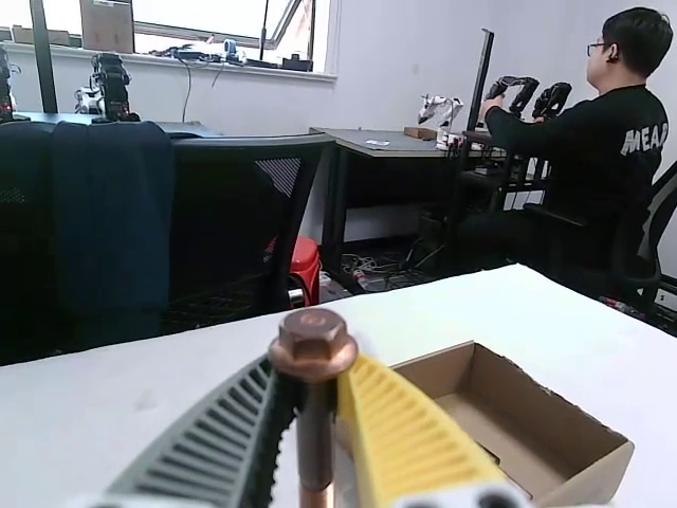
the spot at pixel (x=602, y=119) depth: 4.9 ft
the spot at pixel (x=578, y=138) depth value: 5.0 ft
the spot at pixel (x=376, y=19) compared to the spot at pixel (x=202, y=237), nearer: the spot at pixel (x=202, y=237)
